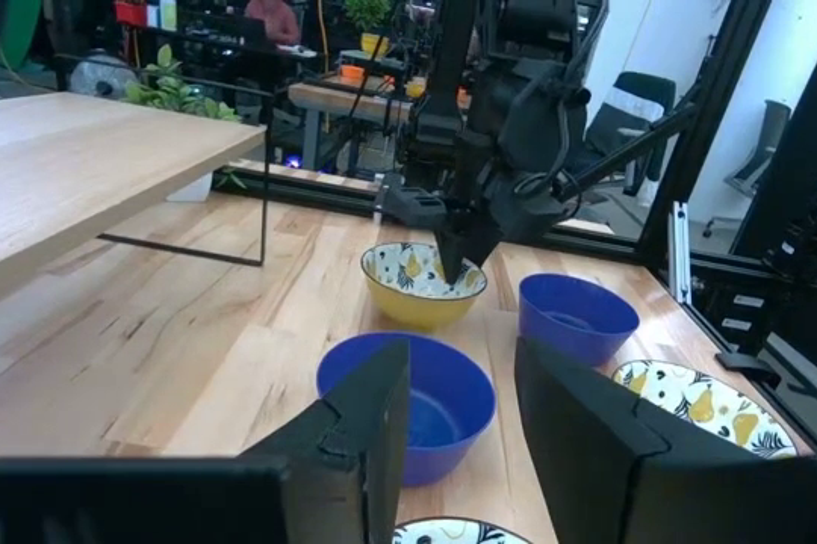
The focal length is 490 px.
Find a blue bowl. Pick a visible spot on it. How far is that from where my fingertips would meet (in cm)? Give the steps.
Where the fingertips would meet: at (467, 362), depth ~ 11.0 cm
Blue bowl: at (586, 304), depth ~ 54.8 cm
Forward = object depth - fingertip depth = 54.8 - 11.0 = 43.8 cm
Right of the fingertips ~ 17.3 cm
Down from the fingertips ~ 1.2 cm
Distance = sqrt(forward**2 + right**2 + down**2) = sqrt(43.8**2 + 17.3**2 + 1.2**2) = 47.1 cm
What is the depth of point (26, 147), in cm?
31.3
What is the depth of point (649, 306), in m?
0.642
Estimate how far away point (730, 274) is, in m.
0.773
